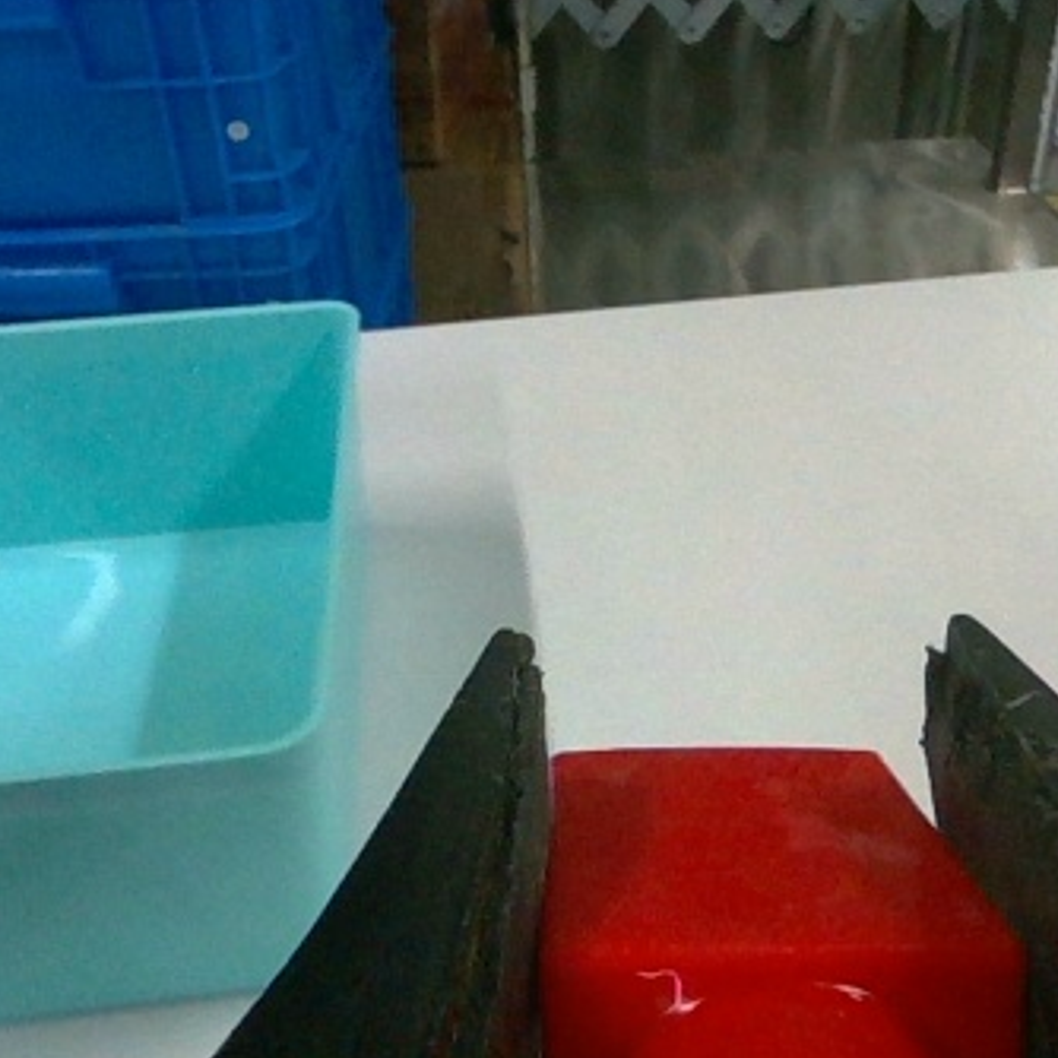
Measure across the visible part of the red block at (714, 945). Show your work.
True size ≈ 2.9 cm
Opposite edges: (543, 945), (1018, 945)
Size in the image = 1018 − 543 = 475 px
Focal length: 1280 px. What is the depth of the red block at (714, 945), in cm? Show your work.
Depth = focal length × true size / size in the image = 1280 × 2.9 / 475 = 7.8 cm
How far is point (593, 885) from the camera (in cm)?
8.3
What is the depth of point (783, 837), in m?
0.088
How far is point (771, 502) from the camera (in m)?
0.560
